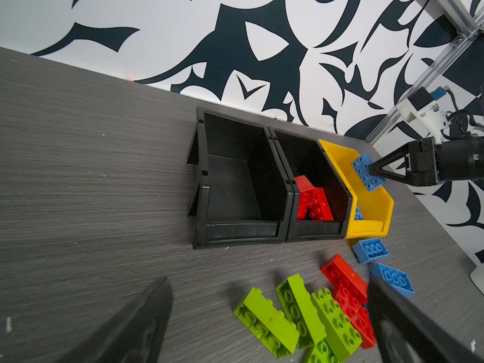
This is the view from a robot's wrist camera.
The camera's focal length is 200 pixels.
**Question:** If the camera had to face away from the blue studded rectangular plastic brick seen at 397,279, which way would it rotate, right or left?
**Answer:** Left.

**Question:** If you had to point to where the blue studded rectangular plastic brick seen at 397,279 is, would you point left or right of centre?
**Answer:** Right.

